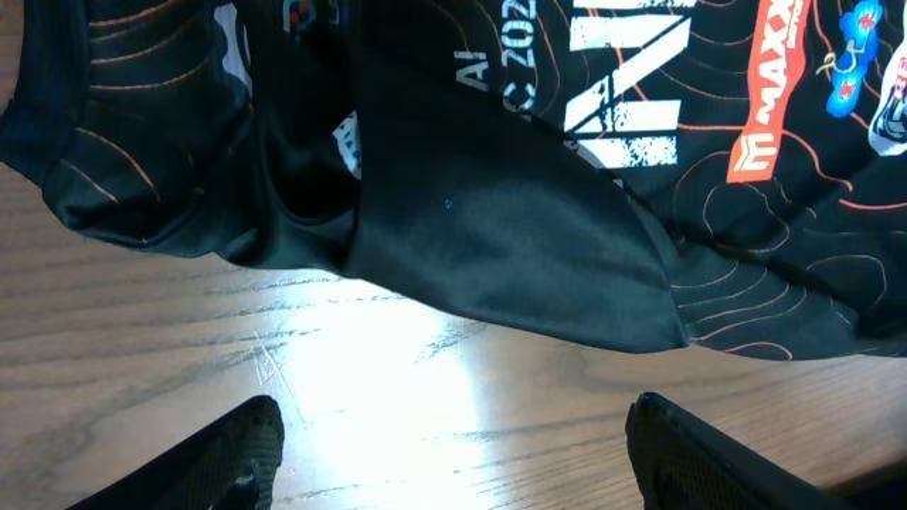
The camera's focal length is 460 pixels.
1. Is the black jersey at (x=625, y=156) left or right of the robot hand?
right
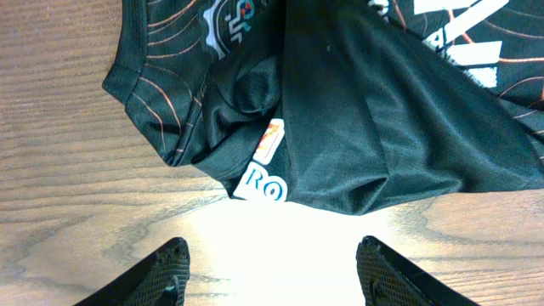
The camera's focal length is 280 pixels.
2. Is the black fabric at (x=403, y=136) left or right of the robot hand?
right
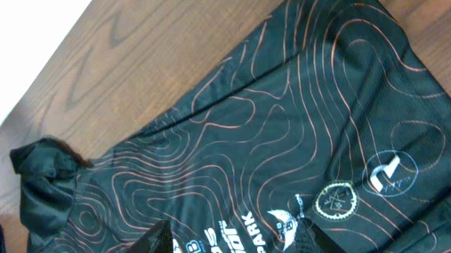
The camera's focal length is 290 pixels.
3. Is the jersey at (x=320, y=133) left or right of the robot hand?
right
